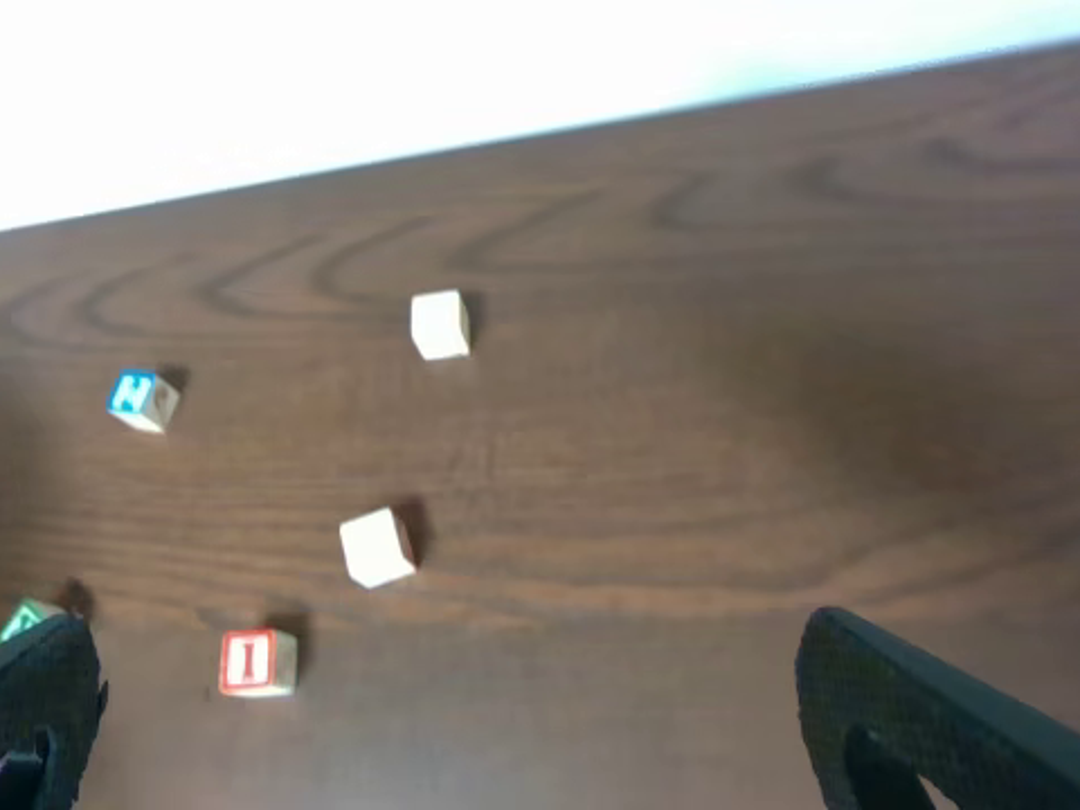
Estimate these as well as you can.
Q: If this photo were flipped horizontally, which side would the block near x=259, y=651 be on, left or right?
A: Right.
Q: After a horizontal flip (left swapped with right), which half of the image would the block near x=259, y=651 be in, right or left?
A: Right.
